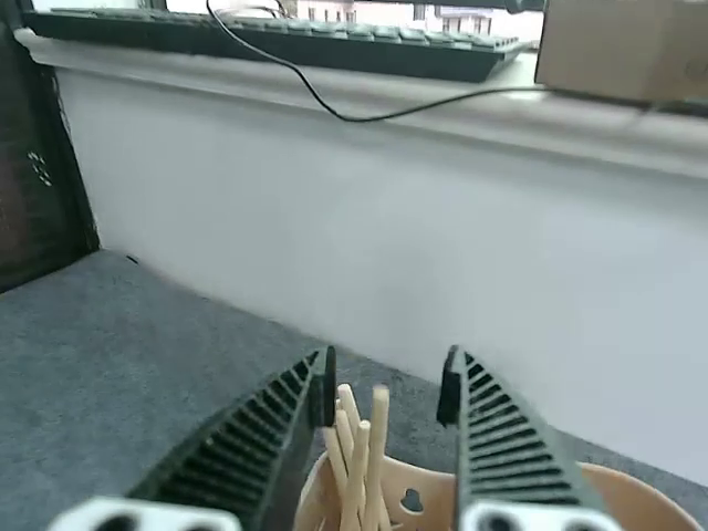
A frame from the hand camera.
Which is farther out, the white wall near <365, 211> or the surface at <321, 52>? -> the white wall near <365, 211>
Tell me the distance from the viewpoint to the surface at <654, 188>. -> roughly 0.303 m
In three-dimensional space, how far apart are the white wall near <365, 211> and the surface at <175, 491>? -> roughly 0.354 m
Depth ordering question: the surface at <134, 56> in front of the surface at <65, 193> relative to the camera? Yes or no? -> yes
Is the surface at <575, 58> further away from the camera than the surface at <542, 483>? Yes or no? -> yes
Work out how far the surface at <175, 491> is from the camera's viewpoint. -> roughly 0.079 m
